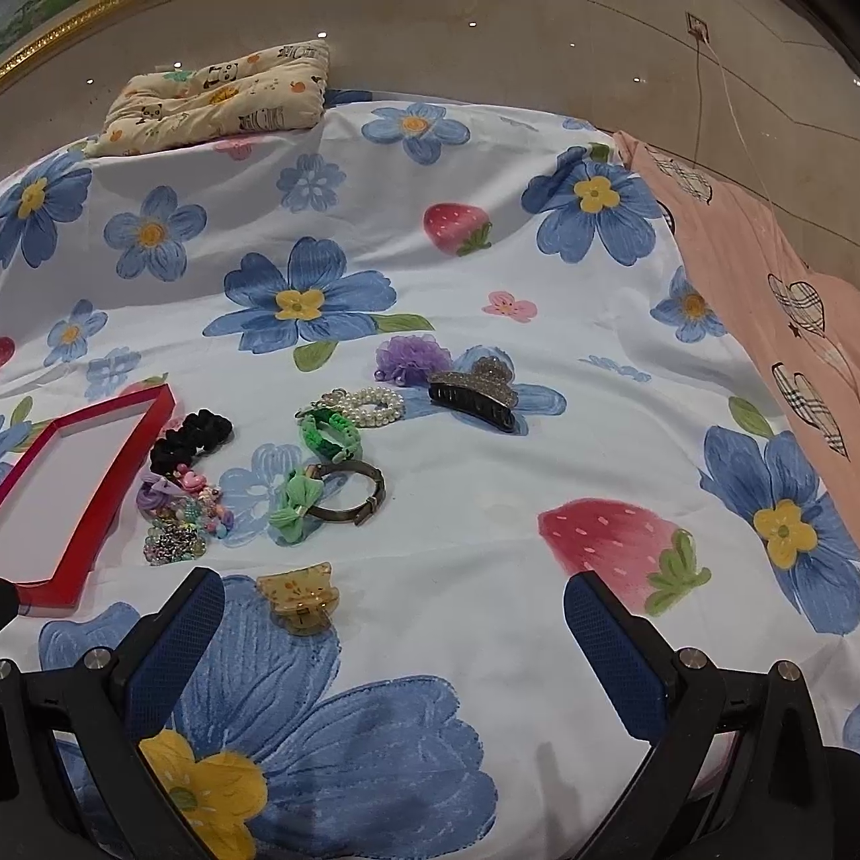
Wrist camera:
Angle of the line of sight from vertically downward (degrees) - 55 degrees
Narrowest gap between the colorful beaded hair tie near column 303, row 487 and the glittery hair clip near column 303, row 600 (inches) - 2 inches
